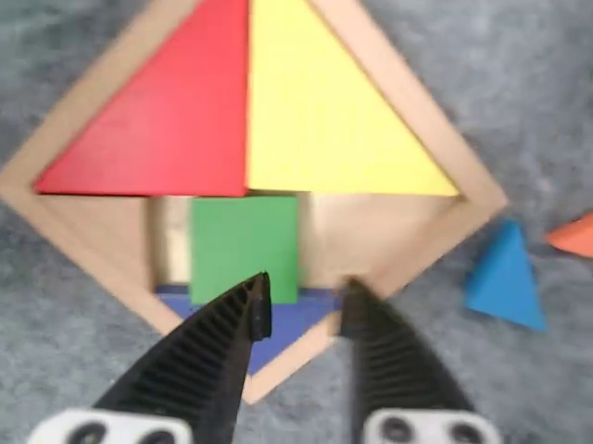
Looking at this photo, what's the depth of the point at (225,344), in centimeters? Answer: 9.9 cm
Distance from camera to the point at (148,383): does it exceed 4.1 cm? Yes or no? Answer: Yes
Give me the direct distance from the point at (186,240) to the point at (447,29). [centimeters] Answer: 11.0 cm
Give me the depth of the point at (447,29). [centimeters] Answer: 13.1 cm
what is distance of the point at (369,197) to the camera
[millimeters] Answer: 143 mm
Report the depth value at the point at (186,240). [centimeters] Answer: 14.7 cm
